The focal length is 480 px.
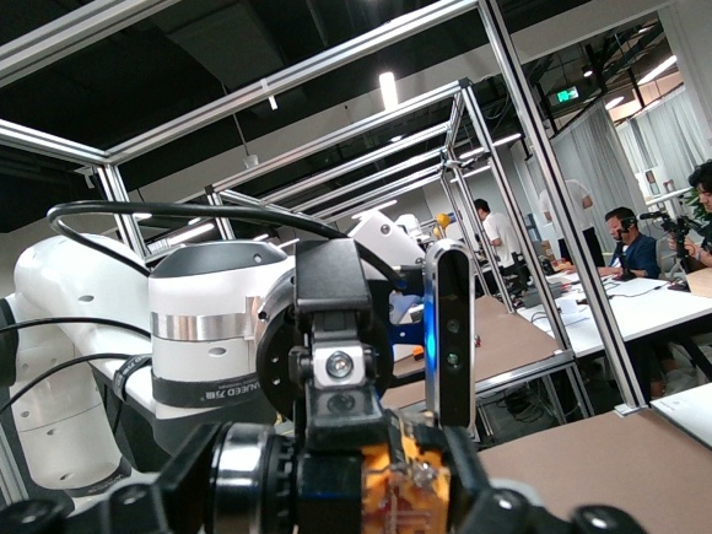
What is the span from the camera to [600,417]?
1.252m

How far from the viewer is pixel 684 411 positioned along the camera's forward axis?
1.117 meters

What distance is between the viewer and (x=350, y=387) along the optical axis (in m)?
0.143

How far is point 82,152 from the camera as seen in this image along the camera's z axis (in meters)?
1.343

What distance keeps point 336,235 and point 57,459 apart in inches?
23.71

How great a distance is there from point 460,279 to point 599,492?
3.171 feet

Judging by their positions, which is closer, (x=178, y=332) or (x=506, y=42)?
(x=178, y=332)

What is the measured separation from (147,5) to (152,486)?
93.9 centimetres

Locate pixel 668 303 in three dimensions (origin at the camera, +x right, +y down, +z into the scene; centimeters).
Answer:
(145.6, 17.2, 215.8)

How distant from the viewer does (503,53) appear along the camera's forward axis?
1221mm

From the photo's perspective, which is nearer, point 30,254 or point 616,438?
point 30,254

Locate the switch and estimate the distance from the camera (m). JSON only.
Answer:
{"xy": [395, 503], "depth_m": 0.125}

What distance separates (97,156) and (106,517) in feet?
4.973

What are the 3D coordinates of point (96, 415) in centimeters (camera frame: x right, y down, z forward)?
(-34.8, 20.0, 63.9)

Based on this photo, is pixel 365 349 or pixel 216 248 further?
pixel 216 248

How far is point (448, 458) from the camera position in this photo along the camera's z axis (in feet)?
0.434

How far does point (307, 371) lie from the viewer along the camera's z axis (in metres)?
0.147

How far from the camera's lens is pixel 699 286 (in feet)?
6.789
